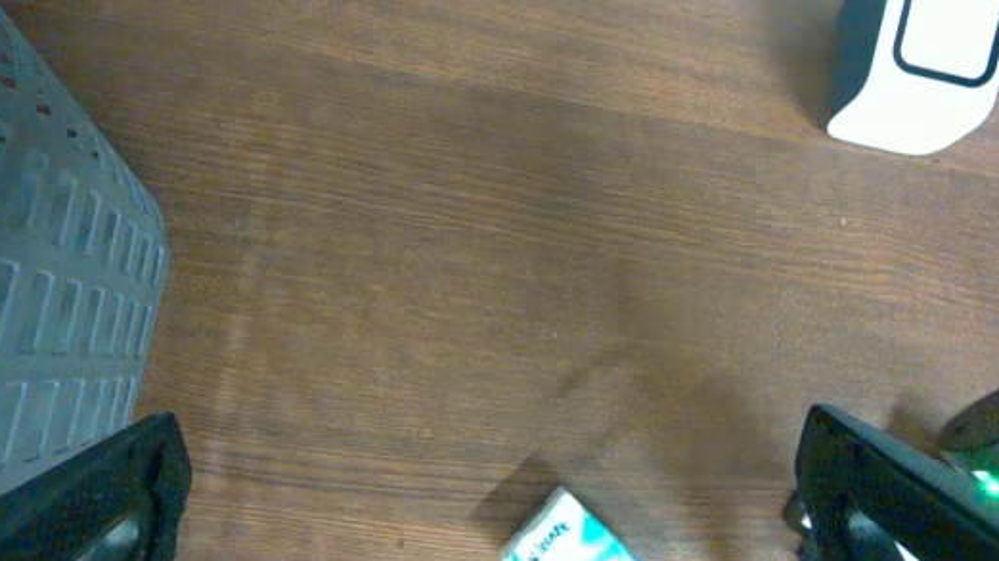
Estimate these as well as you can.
Q1. The grey basket @ (25, 247): still ahead of the fingertips after they advance 300 mm in the direction they face?
A1. no

